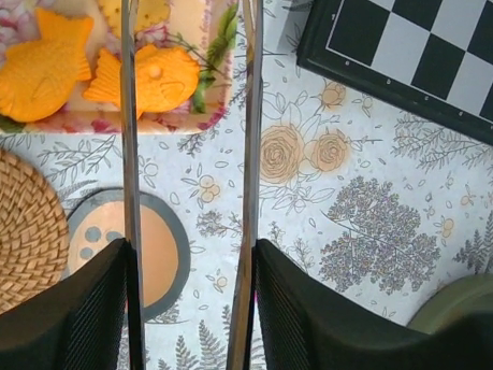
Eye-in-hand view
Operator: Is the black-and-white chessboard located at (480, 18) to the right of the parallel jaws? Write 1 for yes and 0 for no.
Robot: 1
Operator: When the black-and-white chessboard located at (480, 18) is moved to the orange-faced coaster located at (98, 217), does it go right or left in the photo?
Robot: left
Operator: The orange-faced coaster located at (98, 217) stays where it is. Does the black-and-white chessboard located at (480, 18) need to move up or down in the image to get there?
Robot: down
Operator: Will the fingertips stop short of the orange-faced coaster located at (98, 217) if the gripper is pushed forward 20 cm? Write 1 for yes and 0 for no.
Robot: 0
